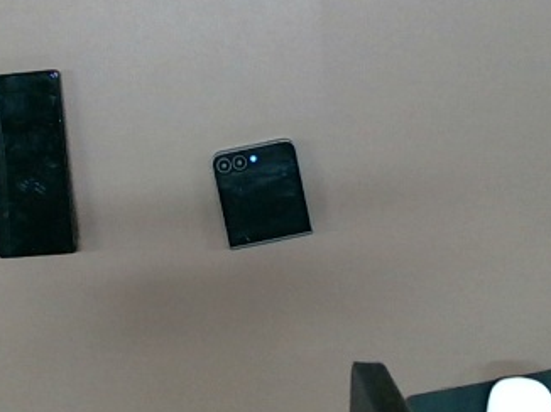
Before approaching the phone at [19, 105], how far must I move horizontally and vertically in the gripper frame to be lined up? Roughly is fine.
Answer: The gripper should go 14 centimeters to the left and 5 centimeters up.
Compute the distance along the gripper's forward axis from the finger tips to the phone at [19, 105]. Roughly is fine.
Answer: 39 centimeters in the pointing direction.
